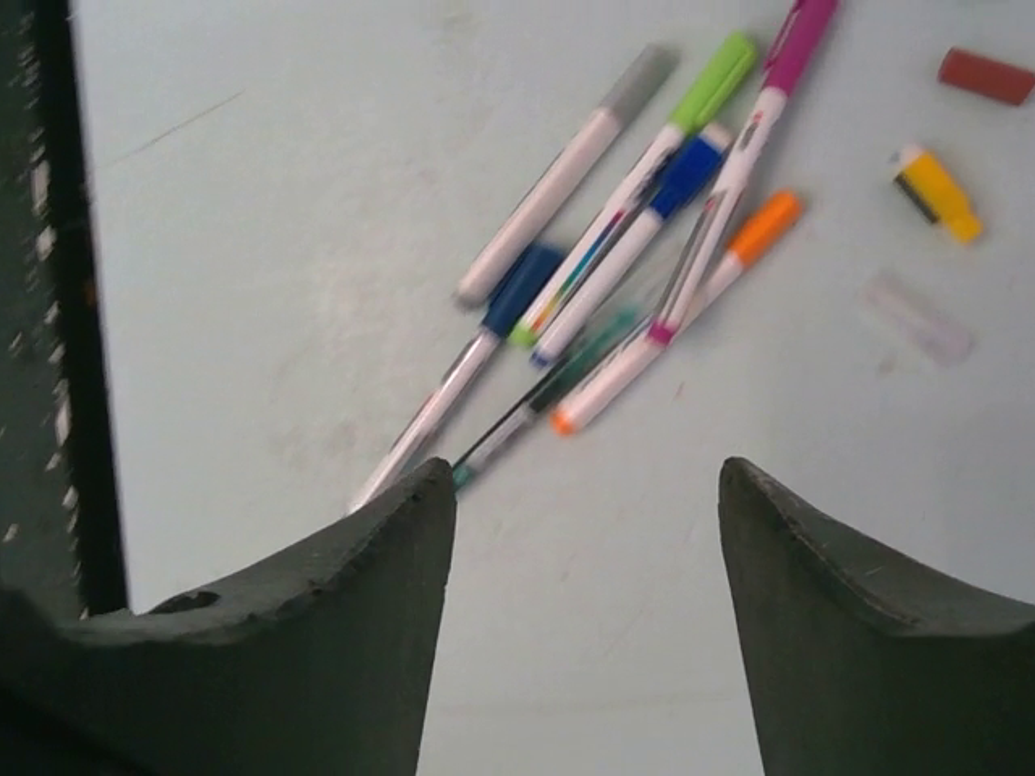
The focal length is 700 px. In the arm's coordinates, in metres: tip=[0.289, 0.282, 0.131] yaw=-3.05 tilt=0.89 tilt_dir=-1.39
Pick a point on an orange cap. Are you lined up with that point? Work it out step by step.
Orange cap: pixel (770, 222)
Going straight down, the gripper lands at: (625, 435)
Error right in the picture: about 0.054 m
Error up in the picture: about 0.078 m
Picture right, in the arm's axes = (cos(yaw), sin(yaw)) = (cos(-3.05), sin(-3.05)) = (-0.996, -0.091)
Picture up, in the arm's axes = (-sin(yaw), cos(yaw)) = (0.091, -0.996)
Move = error right * picture right + error up * picture up = 0.054 * (-0.996, -0.091) + 0.078 * (0.091, -0.996) = (-0.047, -0.083) m
New position = tip + move = (0.289, 0.282) + (-0.047, -0.083) = (0.242, 0.199) m
Distance to move = sqrt((-0.047)^2 + (-0.083)^2) = 0.095 m
Lined up (within 0.02 m)? 0.095 >= 0.02, so no
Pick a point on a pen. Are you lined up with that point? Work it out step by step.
Pen: pixel (626, 97)
Going straight down, the gripper lands at: (625, 435)
Error right in the picture: about 0.003 m
Error up in the picture: about 0.126 m
Picture right, in the arm's axes = (cos(yaw), sin(yaw)) = (cos(-3.05), sin(-3.05)) = (-0.996, -0.091)
Picture up, in the arm's axes = (-sin(yaw), cos(yaw)) = (0.091, -0.996)
Move = error right * picture right + error up * picture up = 0.003 * (-0.996, -0.091) + 0.126 * (0.091, -0.996) = (0.008, -0.126) m
New position = tip + move = (0.289, 0.282) + (0.008, -0.126) = (0.297, 0.156) m
Distance to move = sqrt(0.008^2 + (-0.126)^2) = 0.126 m
Lined up (within 0.02 m)? 0.126 >= 0.02, so no
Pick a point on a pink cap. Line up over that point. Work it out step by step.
Pink cap: pixel (789, 55)
Going straight down, the gripper lands at: (625, 435)
Error right in the picture: about 0.062 m
Error up in the picture: about 0.137 m
Picture right, in the arm's axes = (cos(yaw), sin(yaw)) = (cos(-3.05), sin(-3.05)) = (-0.996, -0.091)
Picture up, in the arm's axes = (-sin(yaw), cos(yaw)) = (0.091, -0.996)
Move = error right * picture right + error up * picture up = 0.062 * (-0.996, -0.091) + 0.137 * (0.091, -0.996) = (-0.049, -0.142) m
New position = tip + move = (0.289, 0.282) + (-0.049, -0.142) = (0.240, 0.140) m
Distance to move = sqrt((-0.049)^2 + (-0.142)^2) = 0.150 m
Lined up before moving (within 0.02 m)? 0.150 >= 0.02, so no
